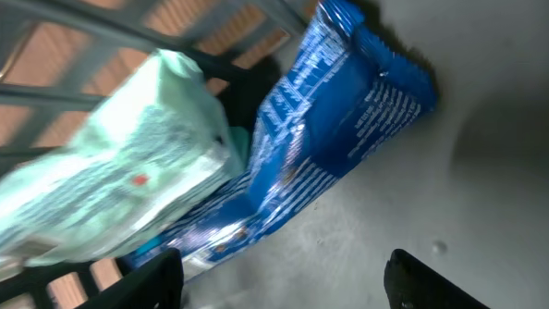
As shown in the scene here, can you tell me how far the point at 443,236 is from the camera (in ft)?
0.431

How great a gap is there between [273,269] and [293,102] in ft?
0.325

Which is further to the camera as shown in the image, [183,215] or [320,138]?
[183,215]

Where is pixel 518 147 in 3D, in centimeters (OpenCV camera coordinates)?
(9.8, -0.3, 11.7)

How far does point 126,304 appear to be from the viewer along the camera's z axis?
0.068 metres

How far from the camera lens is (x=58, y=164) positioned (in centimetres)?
10.7

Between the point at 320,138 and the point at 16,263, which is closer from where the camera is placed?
the point at 320,138

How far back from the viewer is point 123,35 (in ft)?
0.296

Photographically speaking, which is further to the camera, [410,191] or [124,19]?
[410,191]

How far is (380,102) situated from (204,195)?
91 millimetres

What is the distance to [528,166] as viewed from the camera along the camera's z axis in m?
0.116

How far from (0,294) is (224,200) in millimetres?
119

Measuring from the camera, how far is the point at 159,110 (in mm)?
103

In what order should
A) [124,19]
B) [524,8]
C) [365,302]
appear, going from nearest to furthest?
[124,19], [524,8], [365,302]

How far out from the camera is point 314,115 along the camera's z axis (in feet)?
0.381

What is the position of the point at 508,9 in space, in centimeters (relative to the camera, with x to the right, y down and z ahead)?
(9.2, -5.7, 11.5)

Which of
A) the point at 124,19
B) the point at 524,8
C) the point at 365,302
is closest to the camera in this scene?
the point at 124,19

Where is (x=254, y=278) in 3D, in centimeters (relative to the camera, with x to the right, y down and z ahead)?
(-1.2, 7.3, 17.5)

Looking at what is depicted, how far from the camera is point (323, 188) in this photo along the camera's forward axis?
128 millimetres

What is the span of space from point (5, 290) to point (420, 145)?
0.695 ft

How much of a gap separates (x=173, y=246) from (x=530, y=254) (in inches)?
6.35

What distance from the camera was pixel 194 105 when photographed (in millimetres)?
116

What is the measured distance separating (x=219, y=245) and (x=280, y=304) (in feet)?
0.185
